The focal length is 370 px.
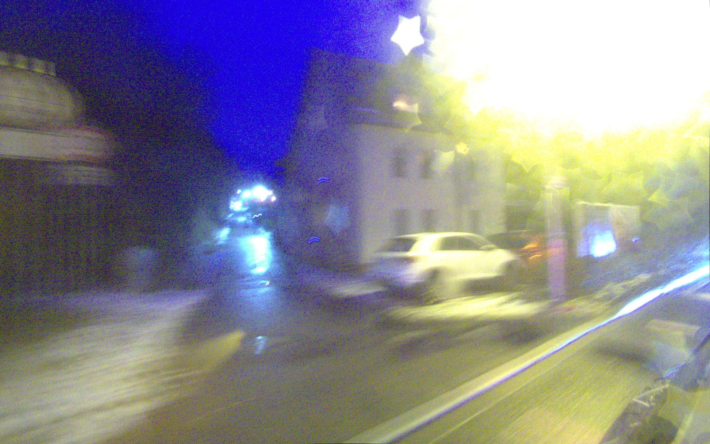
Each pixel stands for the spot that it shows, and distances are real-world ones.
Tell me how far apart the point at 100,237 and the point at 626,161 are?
1871 cm

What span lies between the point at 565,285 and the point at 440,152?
40.5 feet

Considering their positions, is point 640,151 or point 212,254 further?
point 212,254

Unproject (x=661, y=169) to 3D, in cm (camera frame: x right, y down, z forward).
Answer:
(1191, -179, 1404)

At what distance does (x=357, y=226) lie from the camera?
17.1 metres

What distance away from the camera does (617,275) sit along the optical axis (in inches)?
354

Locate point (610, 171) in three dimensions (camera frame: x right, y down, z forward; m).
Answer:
(10.39, -1.78, 14.67)

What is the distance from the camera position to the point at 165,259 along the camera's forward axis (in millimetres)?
18021

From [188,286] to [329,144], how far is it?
9838 mm

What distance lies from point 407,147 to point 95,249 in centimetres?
1325

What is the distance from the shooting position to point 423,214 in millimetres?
18295

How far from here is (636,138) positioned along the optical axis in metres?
13.8

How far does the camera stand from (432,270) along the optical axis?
830cm

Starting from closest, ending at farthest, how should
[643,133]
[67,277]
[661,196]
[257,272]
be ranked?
[67,277], [661,196], [643,133], [257,272]

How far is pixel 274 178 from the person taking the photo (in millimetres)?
72978

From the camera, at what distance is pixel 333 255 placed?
56.5 ft

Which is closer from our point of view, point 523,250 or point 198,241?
point 523,250

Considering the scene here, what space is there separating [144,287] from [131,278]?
5.76 ft

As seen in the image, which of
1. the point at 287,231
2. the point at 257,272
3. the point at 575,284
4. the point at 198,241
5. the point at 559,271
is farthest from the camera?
the point at 198,241

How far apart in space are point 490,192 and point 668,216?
26.7ft

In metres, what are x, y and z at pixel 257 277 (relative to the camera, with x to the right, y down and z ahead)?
(-4.31, 2.64, 16.98)

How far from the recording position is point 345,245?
18084mm

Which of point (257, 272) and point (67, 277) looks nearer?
point (67, 277)
